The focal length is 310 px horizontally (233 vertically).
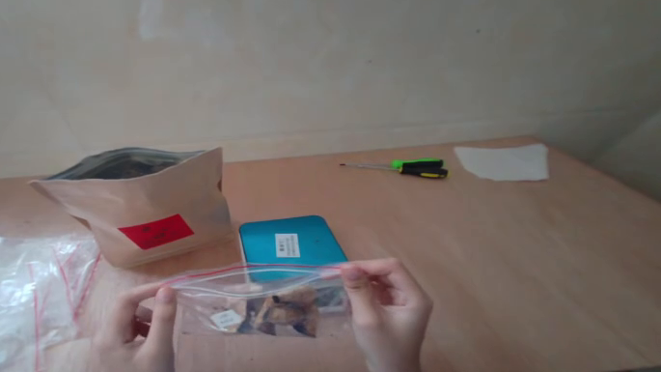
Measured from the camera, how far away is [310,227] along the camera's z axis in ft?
1.452

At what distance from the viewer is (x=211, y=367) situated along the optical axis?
27.7 centimetres

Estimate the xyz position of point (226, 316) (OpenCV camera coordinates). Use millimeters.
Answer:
(-76, 131, 210)

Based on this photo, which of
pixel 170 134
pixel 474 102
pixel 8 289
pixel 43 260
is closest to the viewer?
pixel 8 289

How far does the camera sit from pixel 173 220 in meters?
0.294

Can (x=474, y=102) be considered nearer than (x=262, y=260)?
No

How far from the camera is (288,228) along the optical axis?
17.11 inches

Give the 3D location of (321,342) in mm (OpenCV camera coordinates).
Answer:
(-9, 229, 328)

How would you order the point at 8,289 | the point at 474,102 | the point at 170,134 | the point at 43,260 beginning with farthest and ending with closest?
the point at 474,102 → the point at 170,134 → the point at 43,260 → the point at 8,289

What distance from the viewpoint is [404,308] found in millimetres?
233

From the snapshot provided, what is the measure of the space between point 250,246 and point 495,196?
0.436 meters

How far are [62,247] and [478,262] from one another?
574mm

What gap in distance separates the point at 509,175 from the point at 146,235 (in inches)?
25.12

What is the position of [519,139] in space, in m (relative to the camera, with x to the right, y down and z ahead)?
(0.378, -0.125, 0.791)

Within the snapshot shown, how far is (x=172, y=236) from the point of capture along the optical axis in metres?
0.323

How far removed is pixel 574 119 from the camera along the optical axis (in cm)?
76.9

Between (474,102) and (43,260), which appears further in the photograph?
(474,102)

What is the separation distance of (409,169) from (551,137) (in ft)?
1.132

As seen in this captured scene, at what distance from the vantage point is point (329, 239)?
1.406 feet

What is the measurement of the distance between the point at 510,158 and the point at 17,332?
2.851 ft

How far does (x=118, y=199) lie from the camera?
0.239 meters

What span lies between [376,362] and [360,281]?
0.247 ft

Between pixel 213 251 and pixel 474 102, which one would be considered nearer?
pixel 213 251
